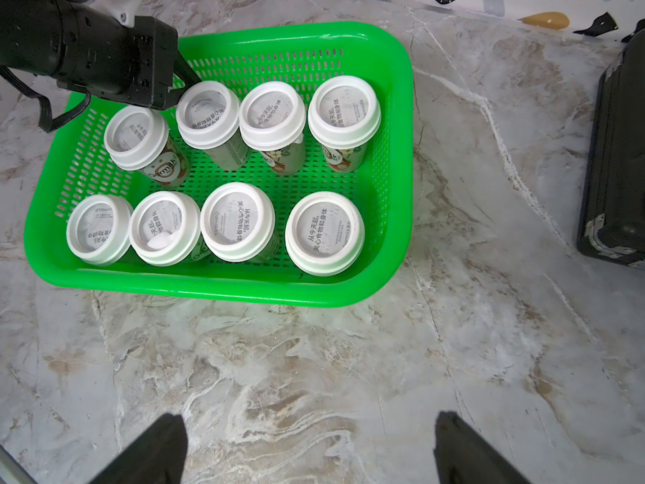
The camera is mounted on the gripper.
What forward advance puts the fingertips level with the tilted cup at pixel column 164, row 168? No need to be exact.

30 centimeters

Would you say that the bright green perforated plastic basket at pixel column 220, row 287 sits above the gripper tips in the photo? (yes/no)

Yes

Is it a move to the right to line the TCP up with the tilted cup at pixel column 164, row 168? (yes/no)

No

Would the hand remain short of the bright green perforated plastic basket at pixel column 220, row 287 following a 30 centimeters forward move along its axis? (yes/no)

No

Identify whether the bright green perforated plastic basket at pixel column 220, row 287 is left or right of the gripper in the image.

Left

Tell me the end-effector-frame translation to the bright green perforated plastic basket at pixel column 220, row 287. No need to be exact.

Left 8 centimeters, then down 5 centimeters, then forward 15 centimeters

